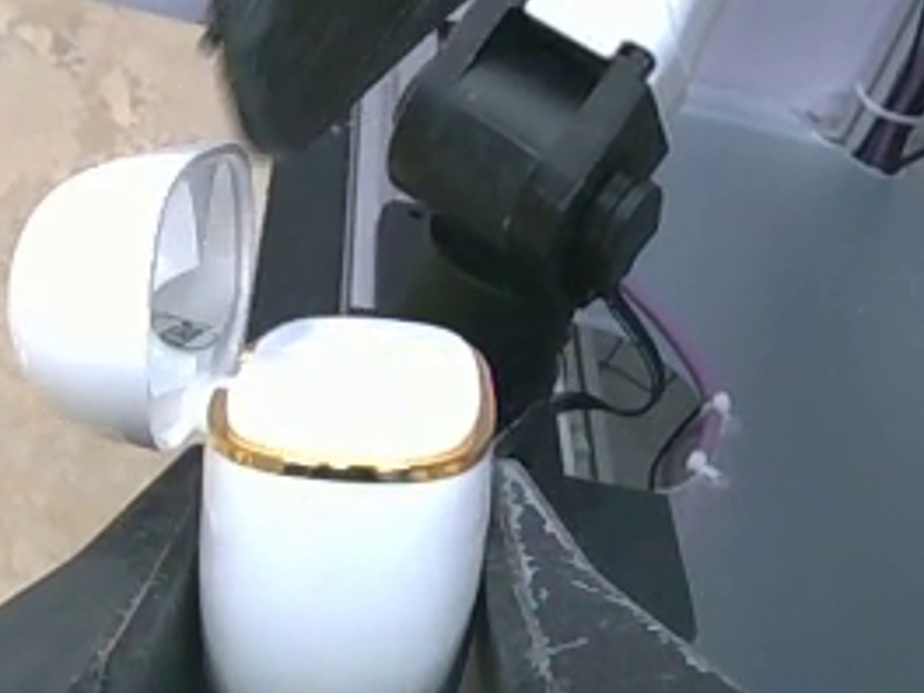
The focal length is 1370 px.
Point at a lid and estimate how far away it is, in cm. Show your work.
Position in the image: (131, 271)
Opposite edges: (131, 159), (131, 442)
Apparent size = 442 − 159 = 283 px
Actual size ≈ 2.3 cm
Depth = focal length × actual size / apparent size = 1370 × 2.3 / 283 = 11.1 cm
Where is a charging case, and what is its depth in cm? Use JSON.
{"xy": [341, 428], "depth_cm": 10.0}
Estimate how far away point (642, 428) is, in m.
0.530
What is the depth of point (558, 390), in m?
0.530
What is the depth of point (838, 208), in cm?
71.9
